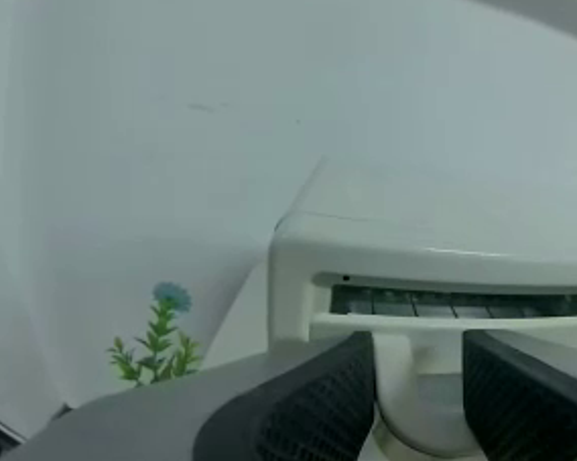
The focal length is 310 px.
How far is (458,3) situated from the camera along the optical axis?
38.2 centimetres

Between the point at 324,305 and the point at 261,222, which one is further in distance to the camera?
the point at 261,222

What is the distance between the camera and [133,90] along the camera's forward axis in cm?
55.4

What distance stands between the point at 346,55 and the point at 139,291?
64.1cm

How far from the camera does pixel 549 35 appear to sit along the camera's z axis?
355 millimetres

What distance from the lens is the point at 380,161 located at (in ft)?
1.686

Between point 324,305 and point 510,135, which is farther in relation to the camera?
point 510,135

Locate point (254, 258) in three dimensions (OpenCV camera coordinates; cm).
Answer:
(-6.5, 5.5, 62.6)

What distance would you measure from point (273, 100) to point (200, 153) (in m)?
0.164

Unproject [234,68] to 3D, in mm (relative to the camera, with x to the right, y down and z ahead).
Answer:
(-106, -269, 505)

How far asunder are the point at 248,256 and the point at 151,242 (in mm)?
205

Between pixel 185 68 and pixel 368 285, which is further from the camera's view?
pixel 185 68

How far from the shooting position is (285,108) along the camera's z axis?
513 mm

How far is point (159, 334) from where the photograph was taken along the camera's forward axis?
24.9cm

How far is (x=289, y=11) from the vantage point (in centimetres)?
45.2

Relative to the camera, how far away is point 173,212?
0.622m

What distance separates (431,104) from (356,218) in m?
0.434

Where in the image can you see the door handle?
(423,427)
